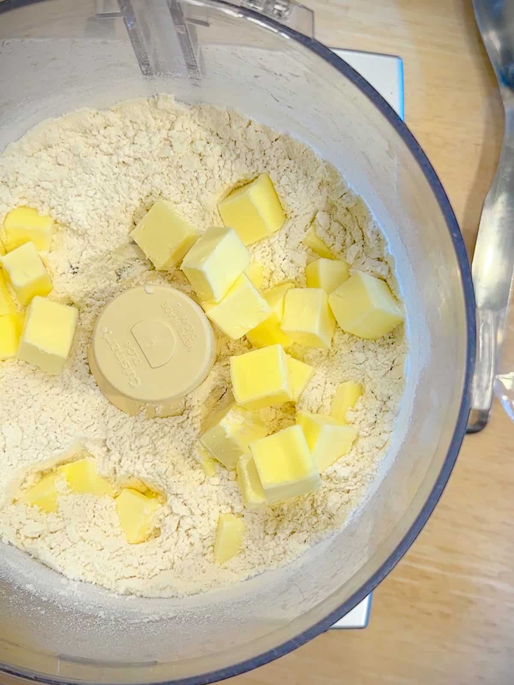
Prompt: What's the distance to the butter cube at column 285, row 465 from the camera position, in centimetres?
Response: Approx. 29.8 centimetres.

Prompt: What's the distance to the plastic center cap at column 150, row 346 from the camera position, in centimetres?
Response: Approx. 31.6 centimetres.

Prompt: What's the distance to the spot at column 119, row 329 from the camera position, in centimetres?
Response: Approx. 31.7 centimetres.

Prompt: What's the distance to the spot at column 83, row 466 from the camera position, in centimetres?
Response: Approx. 31.9 centimetres.

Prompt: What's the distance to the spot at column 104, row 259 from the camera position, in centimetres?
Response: Approx. 32.7 centimetres.

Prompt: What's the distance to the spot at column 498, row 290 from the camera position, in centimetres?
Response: Approx. 33.8 centimetres.

